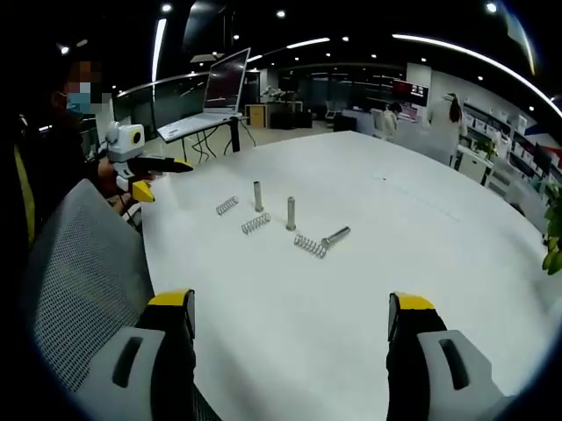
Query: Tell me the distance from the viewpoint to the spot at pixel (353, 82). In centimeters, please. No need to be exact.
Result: 367 centimeters
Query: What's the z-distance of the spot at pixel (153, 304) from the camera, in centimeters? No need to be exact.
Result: 6 centimeters
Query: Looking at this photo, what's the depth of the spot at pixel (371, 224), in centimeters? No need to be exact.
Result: 32 centimeters
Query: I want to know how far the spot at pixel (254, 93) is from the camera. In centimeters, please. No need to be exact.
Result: 473 centimeters
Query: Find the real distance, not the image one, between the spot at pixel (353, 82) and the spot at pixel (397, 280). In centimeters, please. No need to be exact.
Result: 514 centimeters
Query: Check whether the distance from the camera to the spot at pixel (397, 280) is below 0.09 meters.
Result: no
